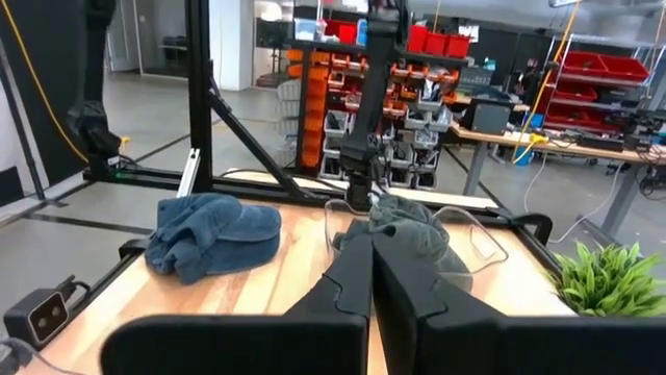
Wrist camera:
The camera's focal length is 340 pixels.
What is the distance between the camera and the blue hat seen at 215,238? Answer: 51.5 cm
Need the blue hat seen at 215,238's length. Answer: 21.2 cm
